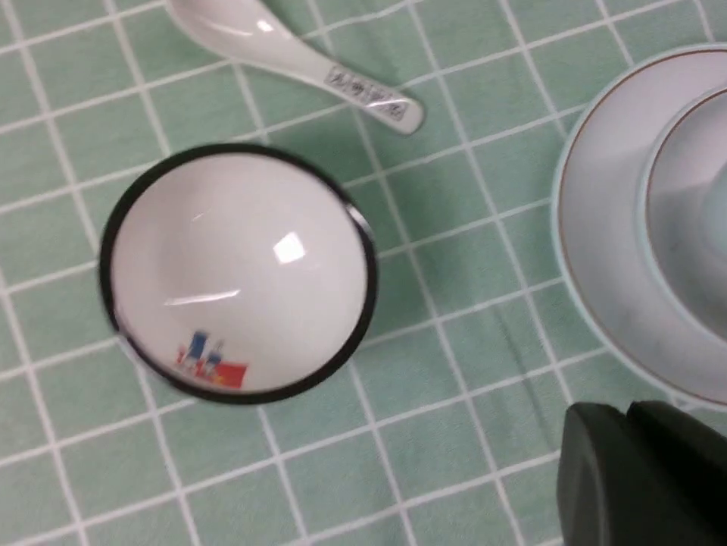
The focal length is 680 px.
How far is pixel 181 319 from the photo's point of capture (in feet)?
0.951

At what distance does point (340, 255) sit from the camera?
0.289 m

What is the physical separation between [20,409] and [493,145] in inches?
10.15

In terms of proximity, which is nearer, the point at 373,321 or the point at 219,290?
the point at 219,290

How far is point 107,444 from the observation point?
314 mm

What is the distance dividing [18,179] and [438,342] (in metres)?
0.215

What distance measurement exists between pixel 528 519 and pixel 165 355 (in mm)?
186

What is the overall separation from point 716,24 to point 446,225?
18.0cm

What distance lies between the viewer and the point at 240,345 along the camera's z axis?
296 mm

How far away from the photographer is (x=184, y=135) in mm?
334

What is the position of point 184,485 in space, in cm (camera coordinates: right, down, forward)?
(-8.3, 9.8, 31.5)

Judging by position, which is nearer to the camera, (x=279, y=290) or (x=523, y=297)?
(x=279, y=290)

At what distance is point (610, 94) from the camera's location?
0.332 meters

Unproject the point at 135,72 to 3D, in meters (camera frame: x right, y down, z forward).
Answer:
(-0.111, -0.098, 0.334)

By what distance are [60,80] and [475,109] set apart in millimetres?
203

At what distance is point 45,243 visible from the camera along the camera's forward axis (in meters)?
0.323

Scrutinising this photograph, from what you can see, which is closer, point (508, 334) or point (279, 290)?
point (279, 290)

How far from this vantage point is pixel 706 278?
33.7 centimetres

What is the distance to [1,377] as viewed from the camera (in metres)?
0.314

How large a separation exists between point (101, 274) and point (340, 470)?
0.140 meters

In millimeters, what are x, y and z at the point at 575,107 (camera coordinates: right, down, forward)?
(107, -84, 350)
